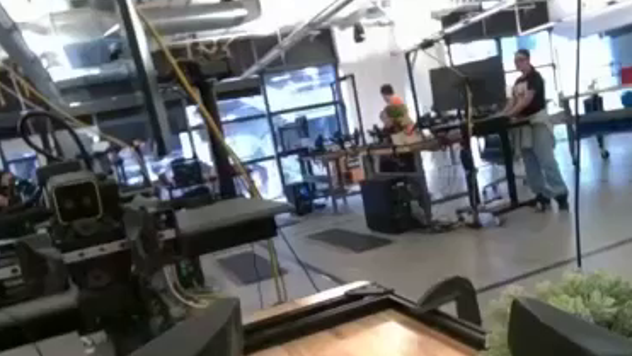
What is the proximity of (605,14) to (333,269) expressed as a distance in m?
3.867

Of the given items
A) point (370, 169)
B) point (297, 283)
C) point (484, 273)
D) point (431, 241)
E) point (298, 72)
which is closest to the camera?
point (484, 273)

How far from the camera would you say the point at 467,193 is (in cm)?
500.2

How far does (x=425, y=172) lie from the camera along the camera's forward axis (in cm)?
515.5

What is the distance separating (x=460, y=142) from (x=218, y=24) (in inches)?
96.43

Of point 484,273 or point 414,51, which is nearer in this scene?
point 484,273

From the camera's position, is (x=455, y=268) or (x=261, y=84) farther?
(x=261, y=84)

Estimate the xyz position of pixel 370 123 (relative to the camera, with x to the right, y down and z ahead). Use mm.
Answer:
(567, -550, 5747)

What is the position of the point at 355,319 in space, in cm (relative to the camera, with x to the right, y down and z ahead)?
(5.9, 21.0, 80.4)

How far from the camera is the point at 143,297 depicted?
688mm

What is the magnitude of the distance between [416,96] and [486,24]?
1041 mm

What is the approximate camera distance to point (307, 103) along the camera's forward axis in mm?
5740

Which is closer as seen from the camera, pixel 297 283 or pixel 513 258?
pixel 513 258

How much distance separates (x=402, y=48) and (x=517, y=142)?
64.65 inches

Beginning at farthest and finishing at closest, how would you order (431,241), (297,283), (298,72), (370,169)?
(298,72) > (370,169) > (431,241) > (297,283)

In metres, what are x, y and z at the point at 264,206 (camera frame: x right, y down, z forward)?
(-0.106, 0.062, 1.163)

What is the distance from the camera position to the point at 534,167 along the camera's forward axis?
15.819 feet

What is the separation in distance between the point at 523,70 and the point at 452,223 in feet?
4.701

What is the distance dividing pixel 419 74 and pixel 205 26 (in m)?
2.178

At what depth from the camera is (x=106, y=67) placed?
5.166 meters

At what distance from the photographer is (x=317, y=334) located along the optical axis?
0.781 meters

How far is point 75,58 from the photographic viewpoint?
16.784ft

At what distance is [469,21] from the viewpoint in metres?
5.698
